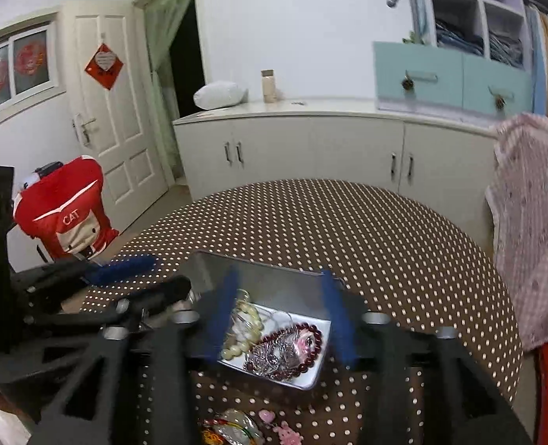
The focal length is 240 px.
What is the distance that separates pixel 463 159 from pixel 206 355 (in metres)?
0.995

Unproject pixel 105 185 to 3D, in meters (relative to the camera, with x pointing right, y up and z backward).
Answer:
(-1.296, 0.267, -1.518)

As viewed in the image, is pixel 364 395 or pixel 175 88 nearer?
pixel 364 395

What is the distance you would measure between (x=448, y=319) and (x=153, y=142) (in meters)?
2.405

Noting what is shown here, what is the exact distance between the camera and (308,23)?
99.2 cm

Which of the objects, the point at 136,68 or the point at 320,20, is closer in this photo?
the point at 320,20

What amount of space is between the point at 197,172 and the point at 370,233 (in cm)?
116.5

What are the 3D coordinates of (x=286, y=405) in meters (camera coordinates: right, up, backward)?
(0.009, -0.147, -0.153)

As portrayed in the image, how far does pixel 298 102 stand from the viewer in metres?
1.132

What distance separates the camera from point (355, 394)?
0.152m

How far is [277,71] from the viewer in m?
1.238

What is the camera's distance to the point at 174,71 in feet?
6.364

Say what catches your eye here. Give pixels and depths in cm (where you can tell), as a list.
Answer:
- metal tin (268, 282): 21.2 cm
- dark red bead bracelet (303, 349)
- silver chain (272, 356)
- cream bead string (243, 333)
- dotted table (378, 238): 30.9 cm

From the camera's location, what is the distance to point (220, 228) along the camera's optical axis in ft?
1.232

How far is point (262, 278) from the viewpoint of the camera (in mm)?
211

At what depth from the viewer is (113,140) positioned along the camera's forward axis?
59.93 inches

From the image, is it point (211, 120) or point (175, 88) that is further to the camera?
point (175, 88)

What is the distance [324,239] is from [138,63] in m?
2.273
